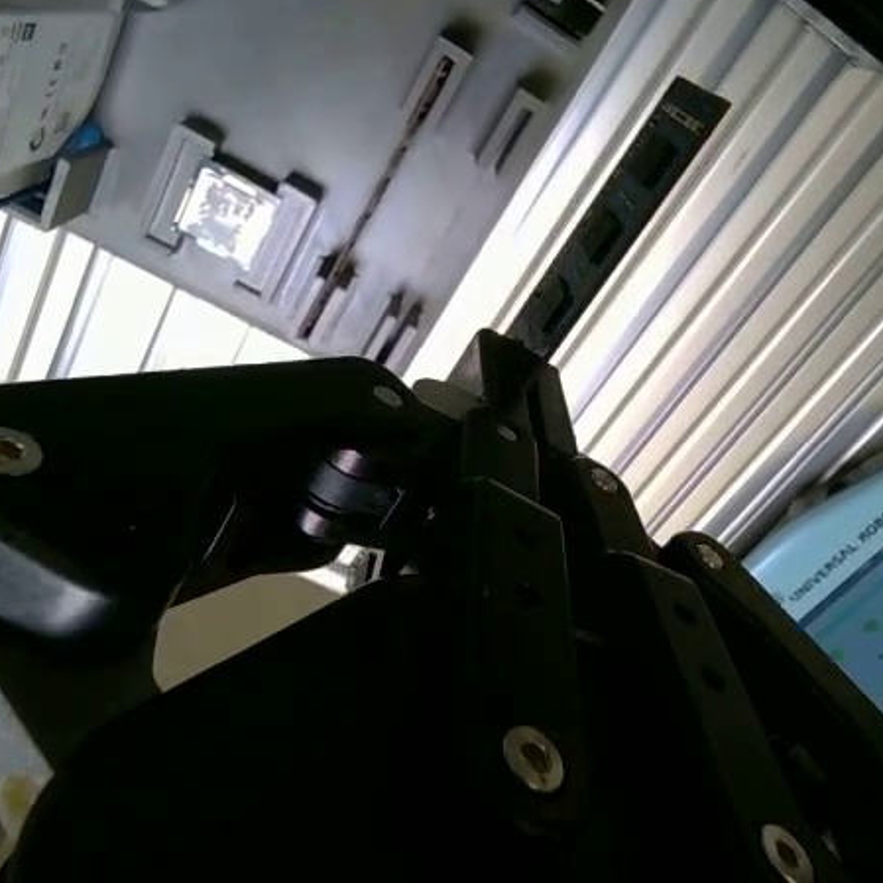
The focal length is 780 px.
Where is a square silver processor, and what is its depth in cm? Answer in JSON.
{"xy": [227, 215], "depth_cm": 33.5}
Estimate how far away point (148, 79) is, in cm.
32.0
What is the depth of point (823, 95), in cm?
32.9
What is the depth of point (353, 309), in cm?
36.8
